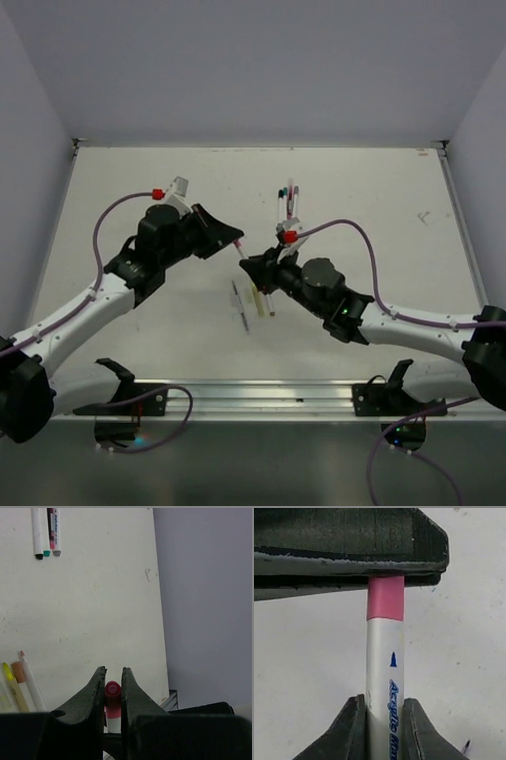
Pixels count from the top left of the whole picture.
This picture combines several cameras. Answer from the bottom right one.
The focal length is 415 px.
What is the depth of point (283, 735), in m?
0.379
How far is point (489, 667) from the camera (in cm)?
34.8
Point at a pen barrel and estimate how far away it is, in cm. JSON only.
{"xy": [384, 670], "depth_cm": 13.4}
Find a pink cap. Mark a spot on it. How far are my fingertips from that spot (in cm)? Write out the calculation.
Where the fingertips would meet: pixel (383, 694), depth: about 14.9 cm
Pink cap: pixel (385, 598), depth: about 13.7 cm
Ahead = object depth - fingertip depth = 13.7 - 14.9 = -1.2 cm
Right of the fingertips: about 0.1 cm
Down from the fingertips: about -3.3 cm
Straight-line distance = sqrt(ahead^2 + right^2 + down^2) = sqrt((-1.2)^2 + 0.1^2 + (-3.3)^2) = 3.5 cm
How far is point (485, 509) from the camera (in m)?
0.454
